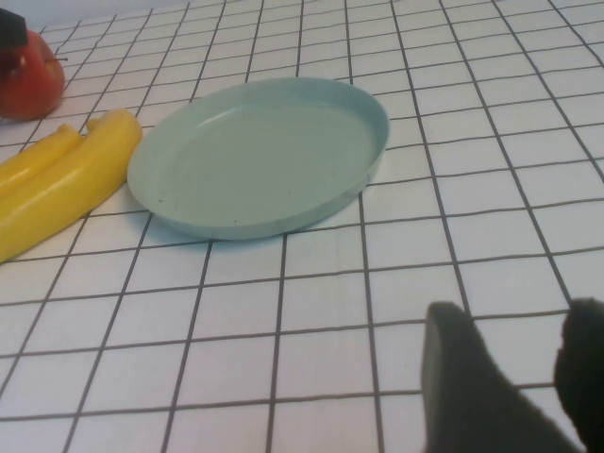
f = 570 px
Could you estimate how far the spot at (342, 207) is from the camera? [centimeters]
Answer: About 37.6 centimeters
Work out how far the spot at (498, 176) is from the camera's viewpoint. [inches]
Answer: About 14.8 inches
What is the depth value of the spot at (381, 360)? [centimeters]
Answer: About 28.1 centimeters
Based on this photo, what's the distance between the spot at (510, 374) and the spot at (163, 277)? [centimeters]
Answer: About 20.7 centimeters
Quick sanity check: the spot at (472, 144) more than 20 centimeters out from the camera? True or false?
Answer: True
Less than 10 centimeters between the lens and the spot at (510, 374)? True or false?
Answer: False
